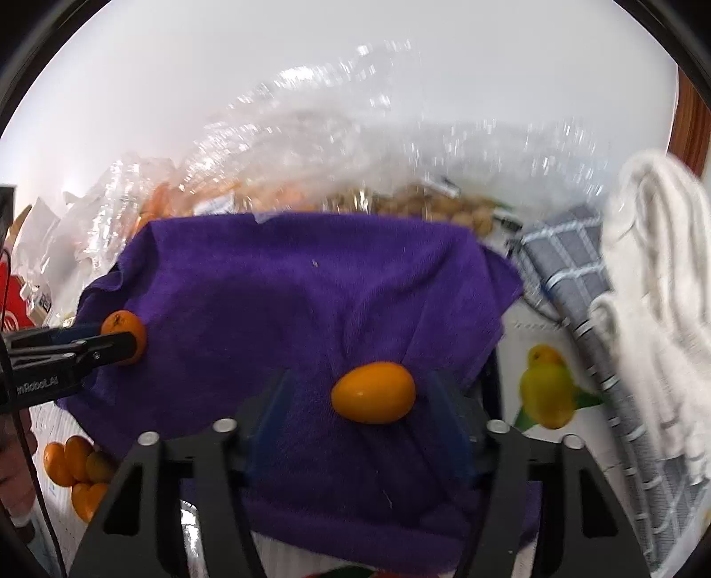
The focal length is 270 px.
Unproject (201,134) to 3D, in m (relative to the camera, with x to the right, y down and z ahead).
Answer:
(-0.198, -0.207, 0.248)

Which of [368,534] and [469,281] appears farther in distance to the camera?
[469,281]

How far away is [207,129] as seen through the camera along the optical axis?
0.784ft

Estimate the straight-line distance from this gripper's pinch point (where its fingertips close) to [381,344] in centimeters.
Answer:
4.0

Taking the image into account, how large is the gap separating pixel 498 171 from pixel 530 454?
185mm

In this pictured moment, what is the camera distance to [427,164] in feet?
0.556

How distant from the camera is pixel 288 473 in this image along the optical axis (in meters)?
0.119

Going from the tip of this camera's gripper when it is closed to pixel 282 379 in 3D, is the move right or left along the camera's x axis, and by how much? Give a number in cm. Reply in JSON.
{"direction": "left", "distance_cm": 3.1}

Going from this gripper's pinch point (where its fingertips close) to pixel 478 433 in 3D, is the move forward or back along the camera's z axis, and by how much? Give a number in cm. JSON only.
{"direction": "back", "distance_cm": 5.8}

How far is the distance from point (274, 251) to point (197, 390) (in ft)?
0.419

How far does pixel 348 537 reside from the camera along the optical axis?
7.7cm

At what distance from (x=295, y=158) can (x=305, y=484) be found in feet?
0.857

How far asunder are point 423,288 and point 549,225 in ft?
0.438

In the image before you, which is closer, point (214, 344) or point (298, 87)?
point (214, 344)

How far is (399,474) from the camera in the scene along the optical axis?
117mm

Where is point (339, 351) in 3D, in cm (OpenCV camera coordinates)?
(-1.3, 3.0, 16.4)

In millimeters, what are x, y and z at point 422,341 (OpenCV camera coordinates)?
(37, 24, 161)

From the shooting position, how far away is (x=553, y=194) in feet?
0.635

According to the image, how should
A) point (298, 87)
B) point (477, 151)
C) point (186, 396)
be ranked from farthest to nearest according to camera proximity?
point (298, 87) → point (477, 151) → point (186, 396)

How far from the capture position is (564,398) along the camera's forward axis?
0.140 m

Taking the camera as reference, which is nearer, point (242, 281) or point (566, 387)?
point (566, 387)

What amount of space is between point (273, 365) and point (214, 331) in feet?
0.186

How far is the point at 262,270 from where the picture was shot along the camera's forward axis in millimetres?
215

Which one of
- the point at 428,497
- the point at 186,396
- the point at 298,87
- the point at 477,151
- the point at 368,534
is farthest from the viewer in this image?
the point at 298,87

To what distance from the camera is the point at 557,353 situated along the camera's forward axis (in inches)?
6.39

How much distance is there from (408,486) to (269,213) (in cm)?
20.7

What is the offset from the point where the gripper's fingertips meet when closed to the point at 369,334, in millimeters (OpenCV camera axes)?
(4, -17, 41)
